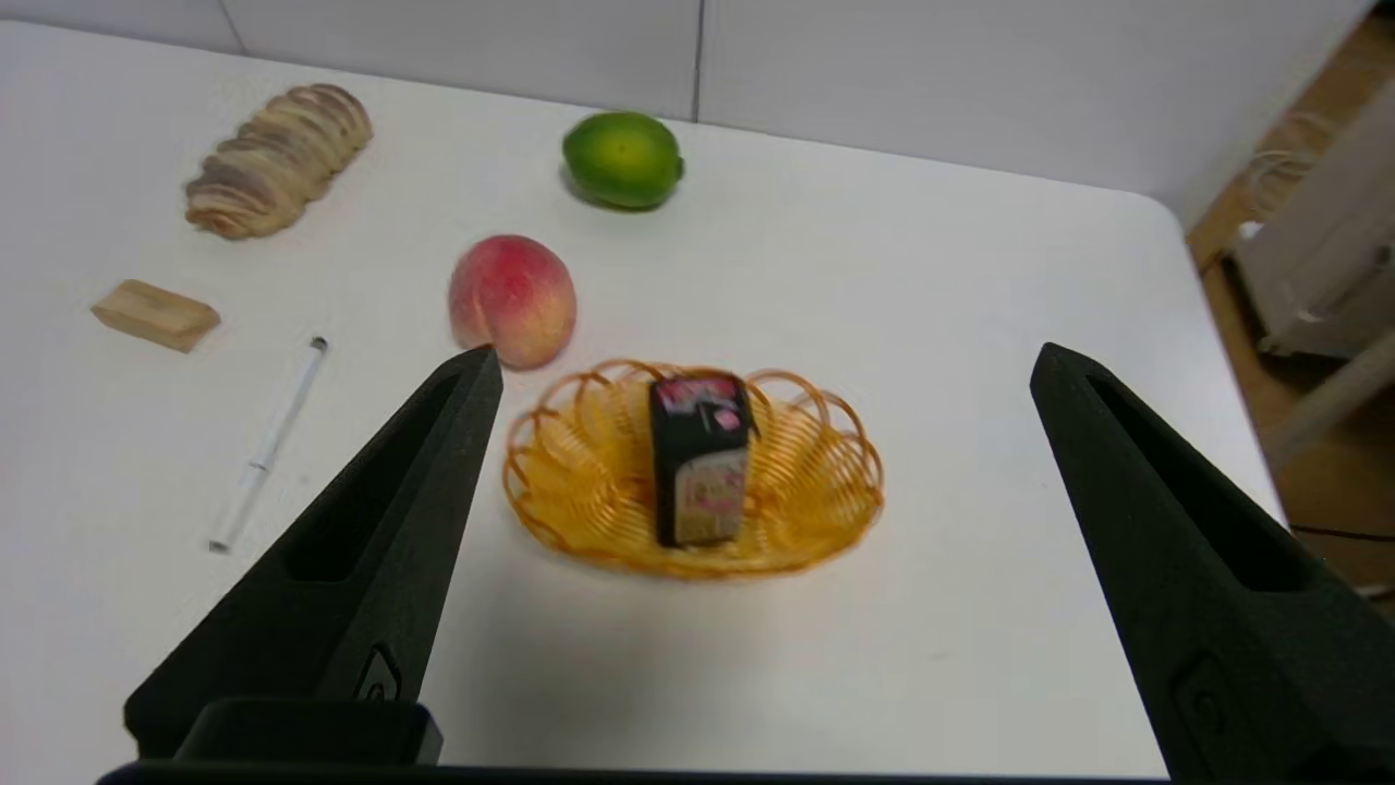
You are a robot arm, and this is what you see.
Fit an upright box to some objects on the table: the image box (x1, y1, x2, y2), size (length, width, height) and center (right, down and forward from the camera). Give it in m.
- red peach: [448, 235, 577, 370]; [0.066, 0.051, 0.075]; [-0.104, -0.042, 0.410] m

